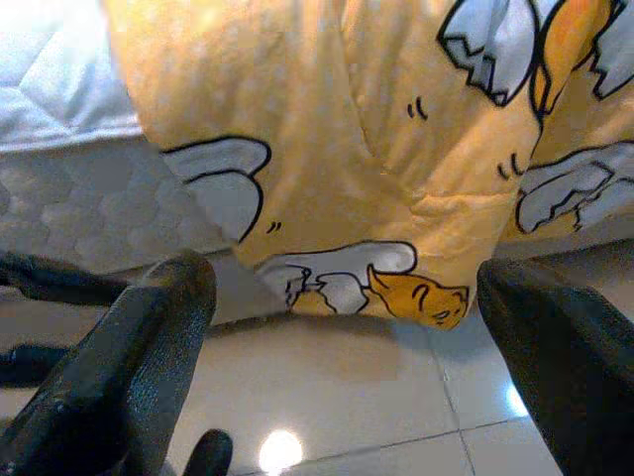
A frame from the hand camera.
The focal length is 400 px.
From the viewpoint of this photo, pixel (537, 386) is 0.081 m away.
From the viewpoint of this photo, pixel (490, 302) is 0.098 m away.
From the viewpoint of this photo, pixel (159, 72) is 0.352 m away.
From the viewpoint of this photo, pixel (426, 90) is 0.380 m away.
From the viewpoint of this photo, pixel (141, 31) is 0.350 m away.
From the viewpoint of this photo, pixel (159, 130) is 0.370 m away.
